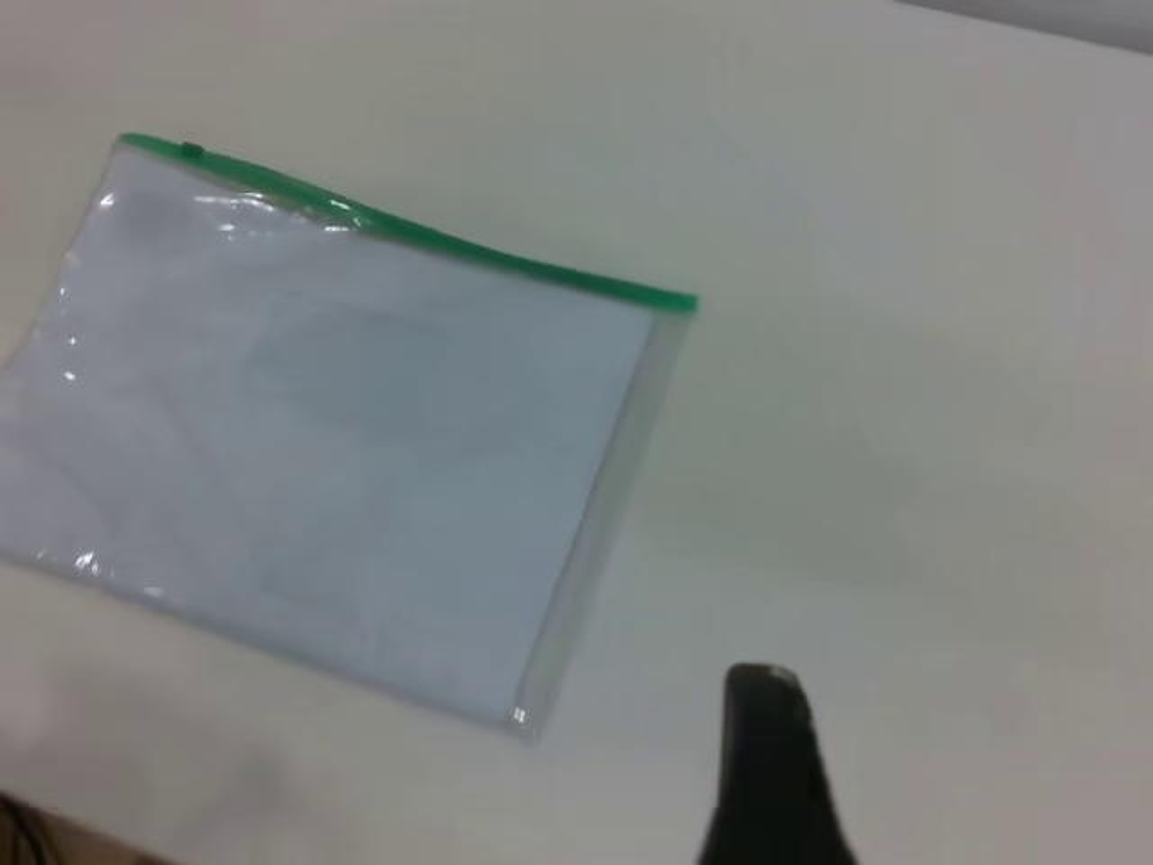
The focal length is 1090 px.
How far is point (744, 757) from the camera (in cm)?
10.2
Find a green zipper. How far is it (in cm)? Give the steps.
Position in the image: (242, 172)
Edges: (119, 139), (688, 311)
Apparent size = √((688 − 119)² + (311 − 139)²) = 594 px
Physical size ≈ 33.6 cm
Distance = focal length × physical size ÷ apparent size = 1090 × 33.6 ÷ 594 = 61.7 cm
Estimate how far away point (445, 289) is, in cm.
57.0
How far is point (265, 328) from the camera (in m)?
0.562
